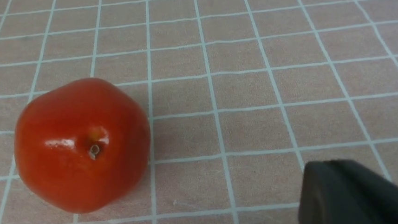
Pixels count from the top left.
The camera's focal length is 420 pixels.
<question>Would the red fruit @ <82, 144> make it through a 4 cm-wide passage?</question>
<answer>Nope.</answer>
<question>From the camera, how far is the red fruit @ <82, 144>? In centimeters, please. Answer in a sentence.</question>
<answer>From the lens, the red fruit @ <82, 144> is about 21.6 cm away.</answer>
